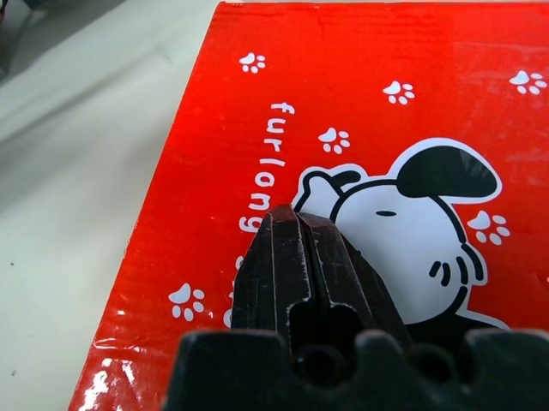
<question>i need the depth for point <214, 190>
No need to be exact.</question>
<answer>12 cm</answer>
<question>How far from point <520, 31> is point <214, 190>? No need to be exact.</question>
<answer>14 cm</answer>
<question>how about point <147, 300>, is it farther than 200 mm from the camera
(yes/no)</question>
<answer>no</answer>
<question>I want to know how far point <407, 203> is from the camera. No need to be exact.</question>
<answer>11 cm</answer>
